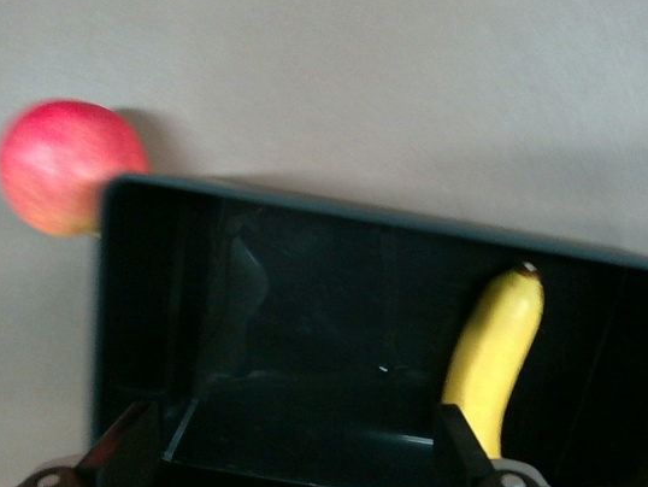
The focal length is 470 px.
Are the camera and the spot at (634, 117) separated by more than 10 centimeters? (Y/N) Y.
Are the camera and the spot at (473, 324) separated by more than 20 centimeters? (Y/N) Y.
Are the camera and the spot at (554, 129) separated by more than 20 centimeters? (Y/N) Y.
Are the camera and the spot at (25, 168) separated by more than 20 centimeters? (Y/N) Y.
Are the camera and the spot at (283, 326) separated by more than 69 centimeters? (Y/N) N.
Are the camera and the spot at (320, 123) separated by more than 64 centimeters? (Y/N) N.
